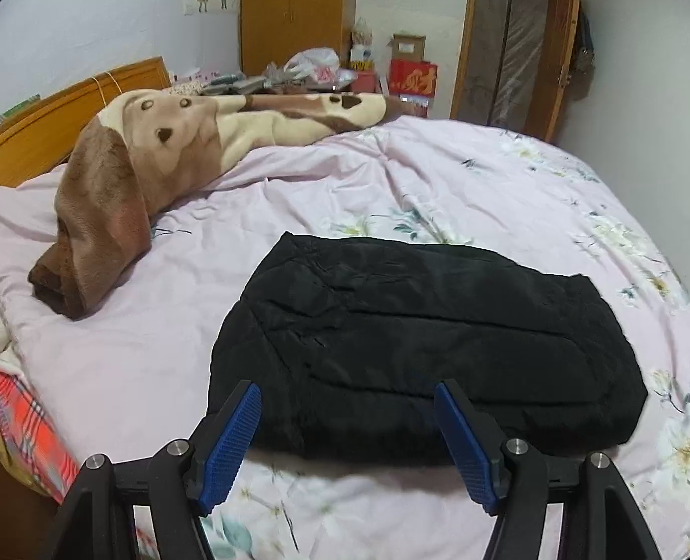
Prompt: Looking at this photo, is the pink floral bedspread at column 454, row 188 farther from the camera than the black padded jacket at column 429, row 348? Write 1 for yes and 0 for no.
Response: 1

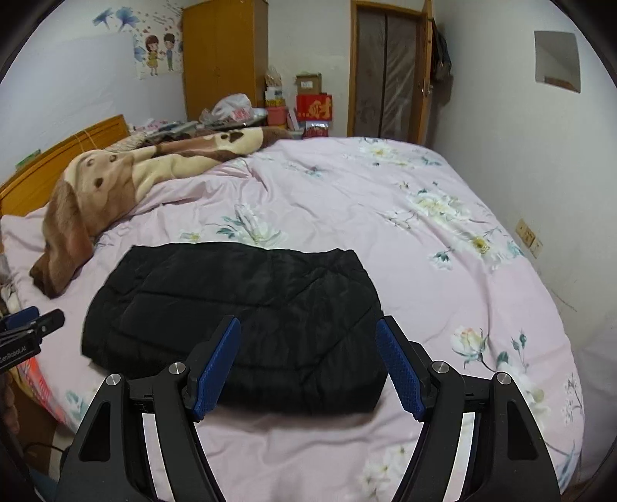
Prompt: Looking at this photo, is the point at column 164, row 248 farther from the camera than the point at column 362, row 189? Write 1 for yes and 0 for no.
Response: 0

